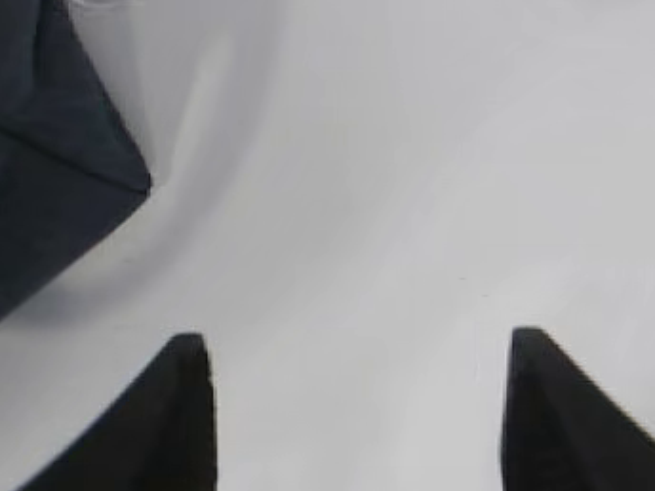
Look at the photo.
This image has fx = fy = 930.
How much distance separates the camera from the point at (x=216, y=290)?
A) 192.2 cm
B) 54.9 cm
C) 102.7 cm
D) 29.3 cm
D)
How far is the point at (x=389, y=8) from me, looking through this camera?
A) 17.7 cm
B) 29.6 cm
B)
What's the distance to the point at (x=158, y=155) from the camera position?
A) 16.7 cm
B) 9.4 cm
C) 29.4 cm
C)
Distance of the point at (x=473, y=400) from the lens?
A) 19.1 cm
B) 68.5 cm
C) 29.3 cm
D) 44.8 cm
C)
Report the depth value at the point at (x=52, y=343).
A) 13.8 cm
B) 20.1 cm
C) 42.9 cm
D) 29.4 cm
D)
